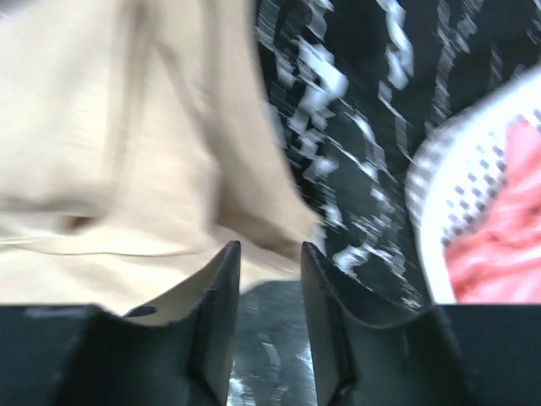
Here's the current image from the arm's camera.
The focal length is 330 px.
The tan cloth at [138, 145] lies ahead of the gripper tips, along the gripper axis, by 10cm.
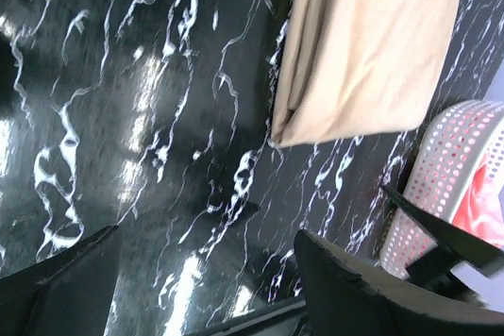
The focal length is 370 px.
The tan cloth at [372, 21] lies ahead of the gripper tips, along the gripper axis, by 21cm.
